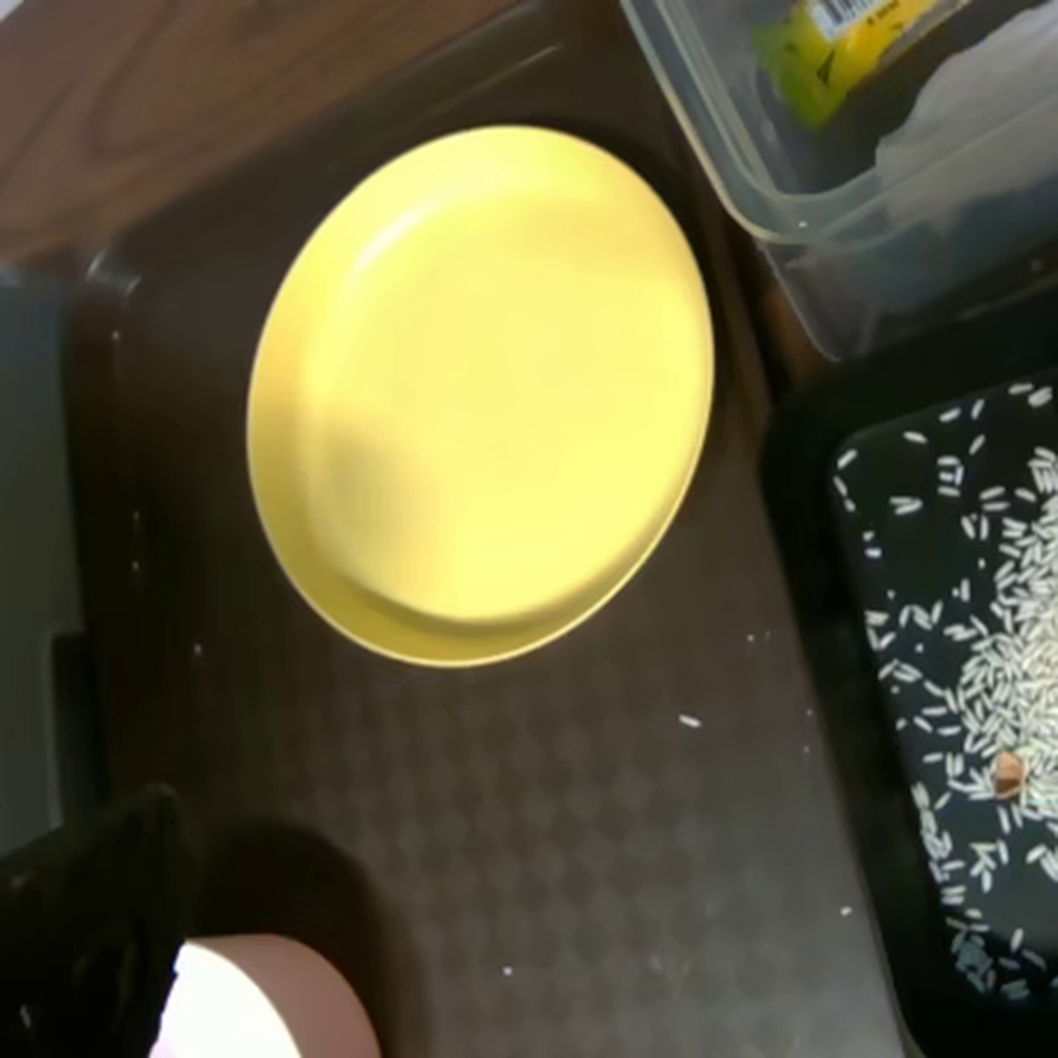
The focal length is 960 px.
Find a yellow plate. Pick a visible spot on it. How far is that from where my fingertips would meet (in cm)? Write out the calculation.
Where the fingertips would meet: pixel (647, 875), depth ~ 9.5 cm
Yellow plate: pixel (477, 401), depth ~ 33.7 cm
Forward = object depth - fingertip depth = 33.7 - 9.5 = 24.2 cm
Right of the fingertips ~ -6.0 cm
Down from the fingertips ~ -7.9 cm
Straight-line distance = sqrt(forward**2 + right**2 + down**2) = sqrt(24.2**2 + (-6.0)**2 + (-7.9)**2) = 26.2 cm
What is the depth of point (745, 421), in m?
0.299
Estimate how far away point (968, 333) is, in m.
0.269
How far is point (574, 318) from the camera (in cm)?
32.3
